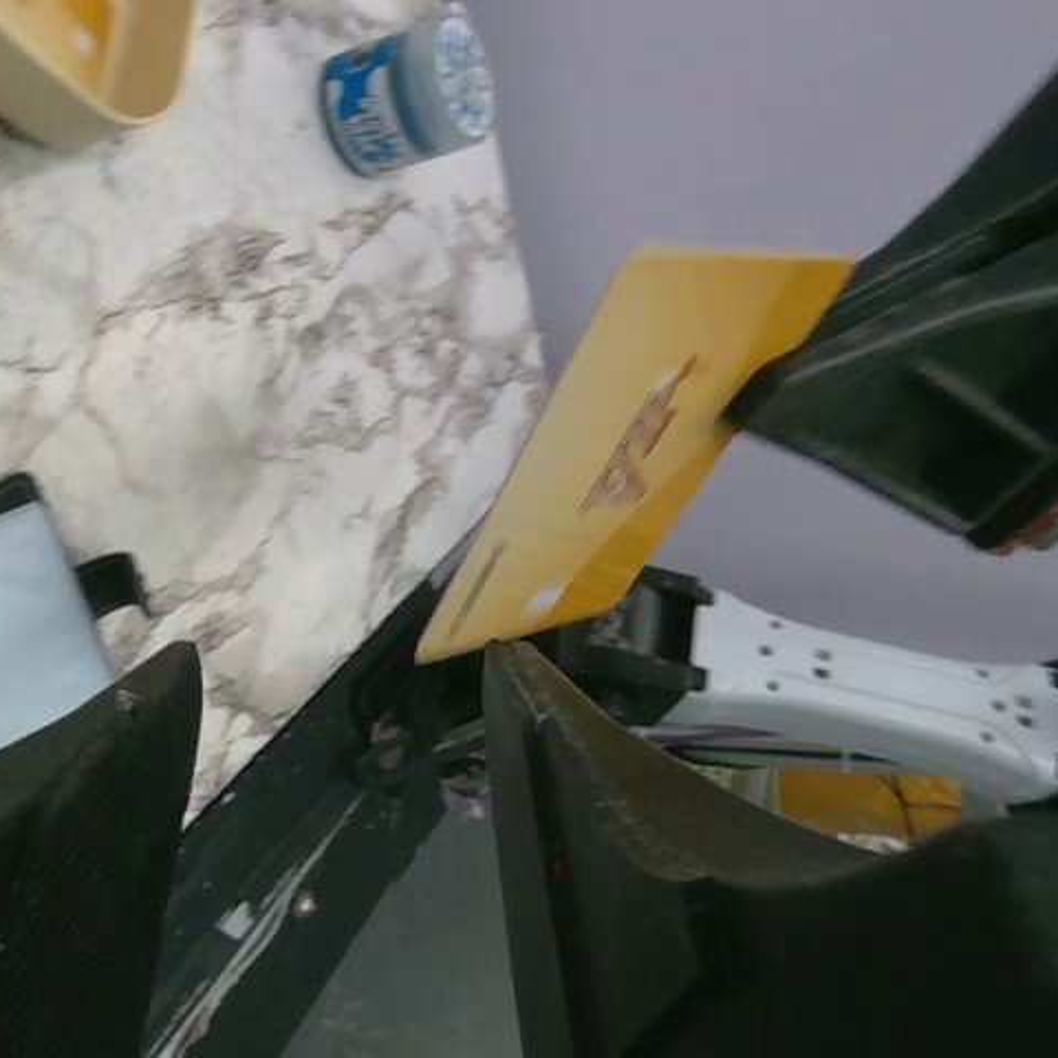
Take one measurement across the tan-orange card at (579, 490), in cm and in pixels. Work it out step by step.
Physical span ≈ 8.6 cm
Edges: (465, 652), (748, 253)
Span in pixels = sqrt((748 - 465)^2 + (652 - 253)^2) = 489 px
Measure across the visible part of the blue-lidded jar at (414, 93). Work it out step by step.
Physical span ≈ 9.0 cm
Edges: (327, 122), (488, 69)
Span in pixels = sqrt((488 - 327)^2 + (122 - 69)^2) = 169 px
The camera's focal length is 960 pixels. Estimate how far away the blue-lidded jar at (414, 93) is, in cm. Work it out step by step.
Depth = focal length * physical span / span in pixels = 960 * 9.0 / 169 = 51.1 cm
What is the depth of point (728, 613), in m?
0.49
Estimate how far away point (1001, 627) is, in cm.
70.6
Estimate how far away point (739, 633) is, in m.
0.49
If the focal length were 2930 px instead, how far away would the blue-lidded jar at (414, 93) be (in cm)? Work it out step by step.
Depth = focal length * physical span / span in pixels = 2930 * 9.0 / 169 = 156.0 cm
